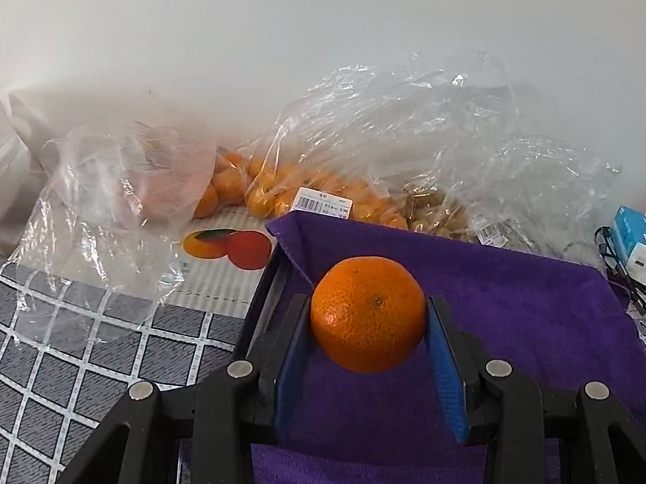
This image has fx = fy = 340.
depth at the round orange at (368, 306) (cm) ... 9.9
gripper opening for the round orange at (368, 306) (cm) ... 3.6
direct distance the round orange at (368, 306)–the purple towel at (366, 438) (cm) ... 12.5
